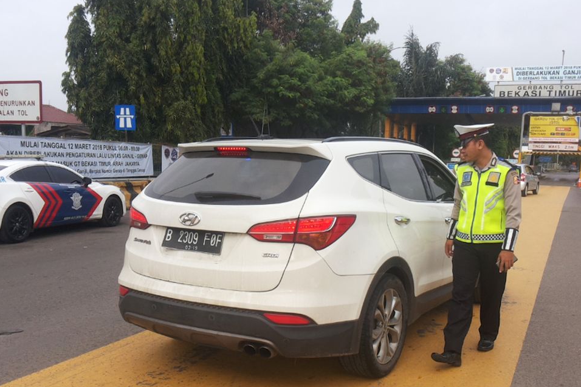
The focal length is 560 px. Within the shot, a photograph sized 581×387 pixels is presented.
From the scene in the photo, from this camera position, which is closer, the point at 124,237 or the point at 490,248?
the point at 490,248

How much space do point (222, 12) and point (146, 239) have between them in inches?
833

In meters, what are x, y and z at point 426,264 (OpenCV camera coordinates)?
(1.10, 0.58, 4.51)

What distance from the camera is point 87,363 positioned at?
4.28 m

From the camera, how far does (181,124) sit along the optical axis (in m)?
22.4

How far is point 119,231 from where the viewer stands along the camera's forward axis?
37.5 feet

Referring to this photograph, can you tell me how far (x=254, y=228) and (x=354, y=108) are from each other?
27391mm

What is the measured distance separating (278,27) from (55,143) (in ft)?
57.5

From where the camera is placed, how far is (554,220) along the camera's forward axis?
14.9 m

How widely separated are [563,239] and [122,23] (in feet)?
57.6

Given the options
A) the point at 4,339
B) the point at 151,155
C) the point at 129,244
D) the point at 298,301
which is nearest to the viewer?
the point at 298,301

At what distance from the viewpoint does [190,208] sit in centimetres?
371

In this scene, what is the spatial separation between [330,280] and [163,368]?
157 centimetres

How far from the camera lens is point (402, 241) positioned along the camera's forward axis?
411cm

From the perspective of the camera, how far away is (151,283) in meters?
3.81

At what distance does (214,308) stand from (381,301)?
1161mm

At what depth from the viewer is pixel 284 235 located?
134 inches

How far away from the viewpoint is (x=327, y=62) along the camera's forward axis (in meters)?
29.1

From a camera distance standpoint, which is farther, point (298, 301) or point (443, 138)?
point (443, 138)

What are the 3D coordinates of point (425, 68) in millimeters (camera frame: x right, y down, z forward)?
(12196, -11233, 50236)

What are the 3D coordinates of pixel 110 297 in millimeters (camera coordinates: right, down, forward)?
(-1955, 1129, 6210)

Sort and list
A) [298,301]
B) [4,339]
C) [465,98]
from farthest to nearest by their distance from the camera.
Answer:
[465,98]
[4,339]
[298,301]

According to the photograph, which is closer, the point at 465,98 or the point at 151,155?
the point at 151,155
